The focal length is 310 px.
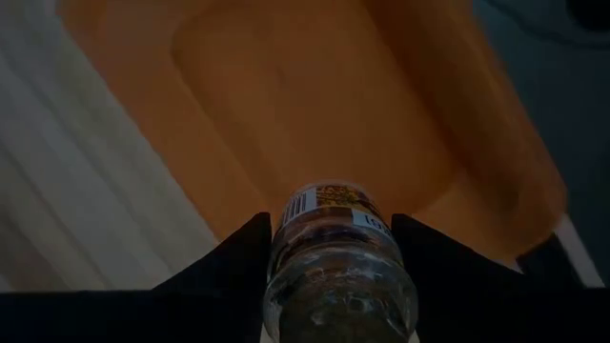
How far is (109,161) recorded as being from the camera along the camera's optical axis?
0.184 meters

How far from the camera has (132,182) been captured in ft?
0.610

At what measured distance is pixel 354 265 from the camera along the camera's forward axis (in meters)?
0.070

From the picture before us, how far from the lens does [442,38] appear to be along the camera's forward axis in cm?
13.7

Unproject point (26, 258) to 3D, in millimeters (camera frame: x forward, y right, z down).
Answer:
(190, -174, 52)

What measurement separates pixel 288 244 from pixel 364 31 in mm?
141

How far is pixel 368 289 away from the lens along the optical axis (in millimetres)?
68

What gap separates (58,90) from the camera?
0.177 meters

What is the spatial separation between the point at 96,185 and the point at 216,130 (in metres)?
0.081

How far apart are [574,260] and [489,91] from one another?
0.452ft

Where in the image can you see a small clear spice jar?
(334,257)

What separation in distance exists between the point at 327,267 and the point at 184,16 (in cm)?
16.8

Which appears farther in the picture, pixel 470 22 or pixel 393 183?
pixel 393 183

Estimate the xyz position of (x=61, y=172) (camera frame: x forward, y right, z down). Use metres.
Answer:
(0.184, -0.147, -0.001)

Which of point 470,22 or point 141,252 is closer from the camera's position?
point 470,22

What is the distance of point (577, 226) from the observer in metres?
0.196

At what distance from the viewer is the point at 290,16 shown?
0.173 metres

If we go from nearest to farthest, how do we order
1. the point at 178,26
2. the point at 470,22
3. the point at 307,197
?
the point at 307,197, the point at 470,22, the point at 178,26
